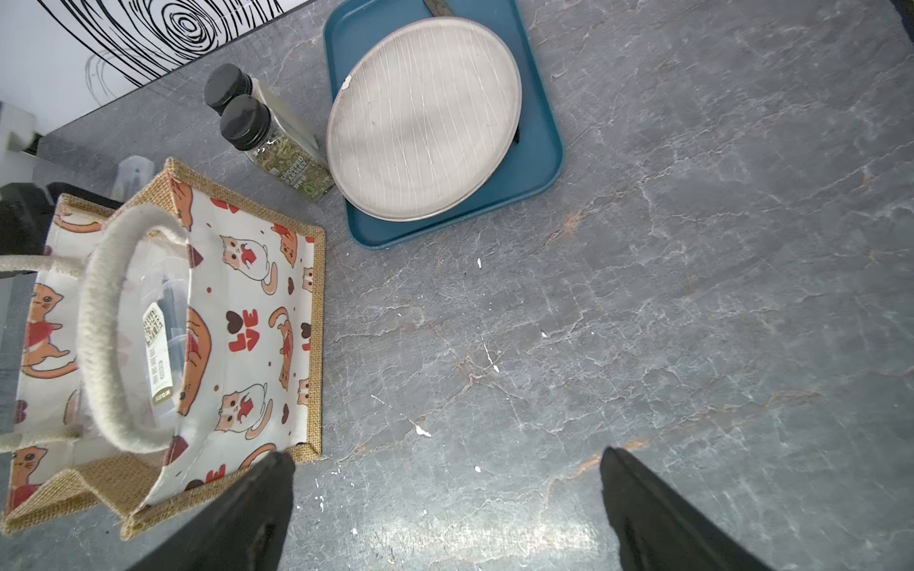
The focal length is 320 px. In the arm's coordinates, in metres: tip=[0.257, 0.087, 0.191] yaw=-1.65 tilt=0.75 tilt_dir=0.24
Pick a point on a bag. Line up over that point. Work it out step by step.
Bag: pixel (125, 445)
Spot straight below the gripper: (511, 405)
Error right in the image ≈ -0.142 m
Error up in the image ≈ -0.004 m
Image right, in the arm's axes = (cos(yaw), sin(yaw)) = (cos(-1.65), sin(-1.65)) = (-0.079, -0.997)
Image up, in the arm's axes = (-sin(yaw), cos(yaw)) = (0.997, -0.079)
Move = error right * image right + error up * image up = -0.142 * (-0.079, -0.997) + (-0.004) * (0.997, -0.079) = (0.007, 0.142) m
Target = tip + move = (0.257, 0.087) + (0.007, 0.142) = (0.264, 0.229) m
Distance to move = sqrt(0.007^2 + 0.142^2) = 0.142 m
Lined up to begin with (within 0.02 m)? 0.142 >= 0.02, so no
